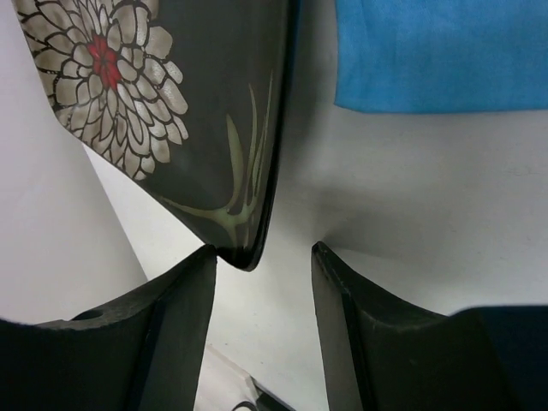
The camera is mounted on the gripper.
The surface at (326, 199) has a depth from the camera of 0.13 meters.
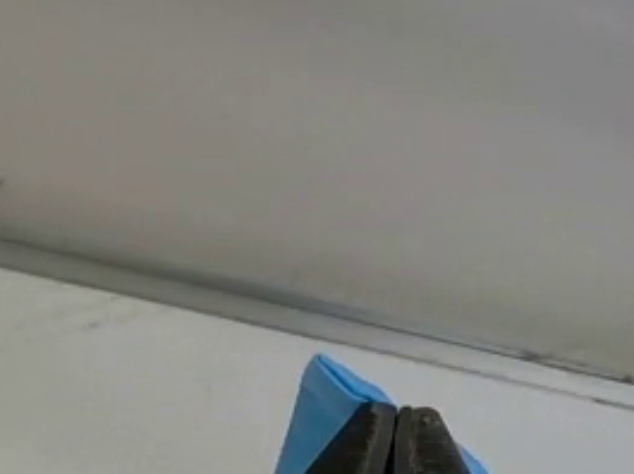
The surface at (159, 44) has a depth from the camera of 0.59 meters.
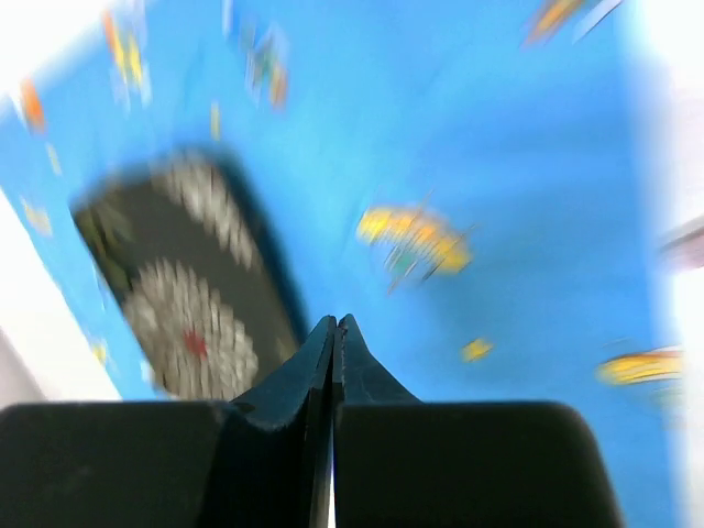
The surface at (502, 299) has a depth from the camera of 0.21 meters.
